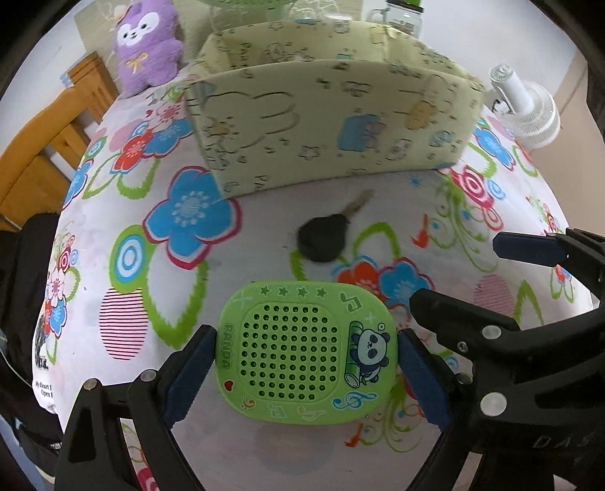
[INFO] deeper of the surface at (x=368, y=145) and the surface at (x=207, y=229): the surface at (x=207, y=229)
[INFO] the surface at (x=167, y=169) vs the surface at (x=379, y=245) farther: the surface at (x=167, y=169)
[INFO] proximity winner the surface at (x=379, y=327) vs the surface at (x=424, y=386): the surface at (x=424, y=386)
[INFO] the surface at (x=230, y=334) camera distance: 4.2 inches
